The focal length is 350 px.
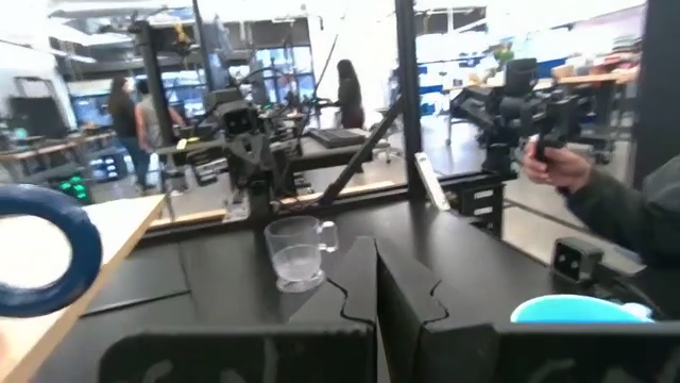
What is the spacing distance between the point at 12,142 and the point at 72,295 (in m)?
5.36

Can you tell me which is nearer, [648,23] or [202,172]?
[202,172]

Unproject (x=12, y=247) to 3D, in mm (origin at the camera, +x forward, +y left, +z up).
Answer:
(317, 308, -49)

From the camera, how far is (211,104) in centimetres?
60.8

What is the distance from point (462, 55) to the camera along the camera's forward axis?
15.734 ft

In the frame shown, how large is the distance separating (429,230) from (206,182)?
0.40 meters

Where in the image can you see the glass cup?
(299, 250)

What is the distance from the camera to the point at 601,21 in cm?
364.9

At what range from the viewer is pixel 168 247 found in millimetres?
677

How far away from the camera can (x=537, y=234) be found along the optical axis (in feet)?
8.73

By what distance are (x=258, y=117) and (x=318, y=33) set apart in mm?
4452

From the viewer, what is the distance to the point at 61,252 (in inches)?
11.37

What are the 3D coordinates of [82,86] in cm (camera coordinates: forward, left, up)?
(459.9, 352.1, 146.1)

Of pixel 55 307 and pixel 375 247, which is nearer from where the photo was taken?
pixel 375 247

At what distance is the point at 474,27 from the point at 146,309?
5273 mm

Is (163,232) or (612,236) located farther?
(612,236)

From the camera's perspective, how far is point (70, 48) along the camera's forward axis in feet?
14.71

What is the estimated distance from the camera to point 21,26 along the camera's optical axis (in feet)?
13.90
